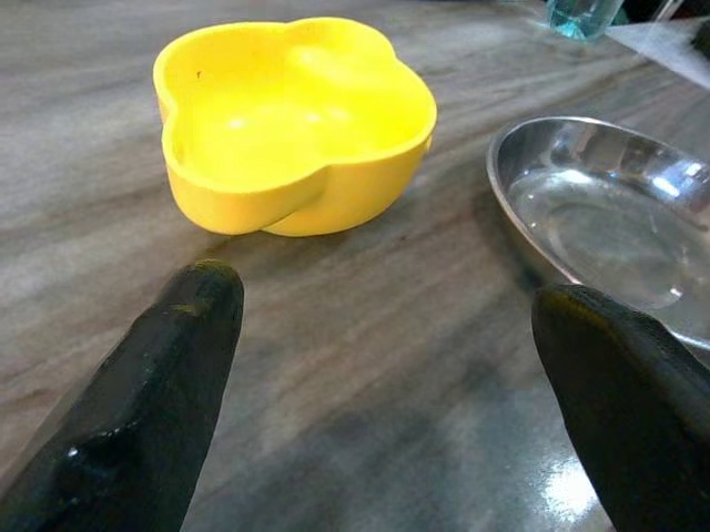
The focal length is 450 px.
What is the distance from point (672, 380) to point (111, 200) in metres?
0.195

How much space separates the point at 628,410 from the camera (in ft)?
0.226

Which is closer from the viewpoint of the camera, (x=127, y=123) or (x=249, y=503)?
(x=249, y=503)

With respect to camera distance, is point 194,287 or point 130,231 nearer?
point 194,287

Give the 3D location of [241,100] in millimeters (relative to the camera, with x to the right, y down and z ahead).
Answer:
(-53, -76, 207)

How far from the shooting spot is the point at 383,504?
12.9 cm

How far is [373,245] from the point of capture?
19.6 centimetres

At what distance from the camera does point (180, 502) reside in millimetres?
68

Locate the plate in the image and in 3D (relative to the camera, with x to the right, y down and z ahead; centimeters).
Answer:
(610, 223), at (13.2, -2.2, 23.2)

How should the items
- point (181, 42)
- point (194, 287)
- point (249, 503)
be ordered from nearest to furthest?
1. point (194, 287)
2. point (249, 503)
3. point (181, 42)

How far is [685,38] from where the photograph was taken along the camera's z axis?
1.684 ft

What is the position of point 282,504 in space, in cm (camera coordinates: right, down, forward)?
(-2.1, 6.6, 12.3)

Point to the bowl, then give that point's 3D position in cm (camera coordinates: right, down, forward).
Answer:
(291, 122), at (-3.2, -6.9, 21.6)

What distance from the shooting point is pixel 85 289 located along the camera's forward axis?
0.155m

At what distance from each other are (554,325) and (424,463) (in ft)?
0.230

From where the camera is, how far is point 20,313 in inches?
5.72

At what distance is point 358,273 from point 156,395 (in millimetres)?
128

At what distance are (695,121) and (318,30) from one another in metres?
0.328

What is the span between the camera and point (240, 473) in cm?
12.6
